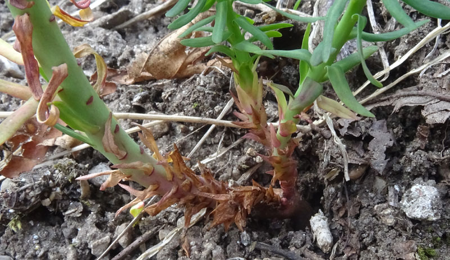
The range from the camera to the white stone located at (322, 232) is 14 cm.
Tip to tip, the thin dry twig located at (334, 139) measures about 3 cm.
The thin dry twig located at (334, 139) sits 14 cm from the camera.
The actual distance between the white stone located at (322, 232) and the thin dry twig located at (334, 139) is close to 3 cm.
